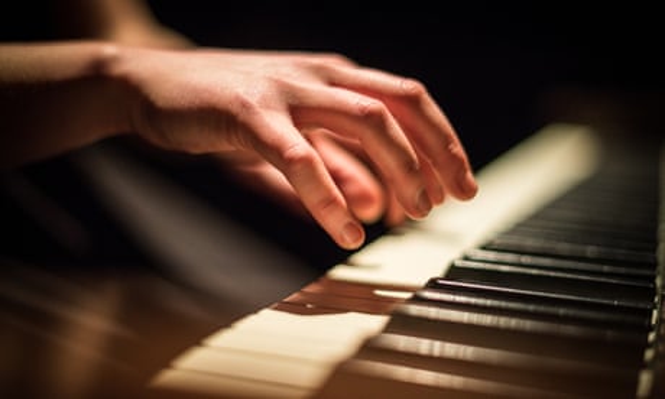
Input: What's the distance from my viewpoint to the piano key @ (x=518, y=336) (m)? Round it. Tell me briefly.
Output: Estimated at 0.41 m.
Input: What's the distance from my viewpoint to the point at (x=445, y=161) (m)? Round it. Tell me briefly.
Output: Estimated at 0.51 m.
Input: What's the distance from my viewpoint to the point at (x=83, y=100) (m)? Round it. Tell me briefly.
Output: Estimated at 0.55 m.
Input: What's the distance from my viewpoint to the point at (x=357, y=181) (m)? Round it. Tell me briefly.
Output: Estimated at 0.55 m.
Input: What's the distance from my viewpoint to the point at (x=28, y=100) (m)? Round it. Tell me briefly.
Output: Estimated at 0.55 m.
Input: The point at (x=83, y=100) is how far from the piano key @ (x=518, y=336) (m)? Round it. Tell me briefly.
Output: Looks like 0.25 m.
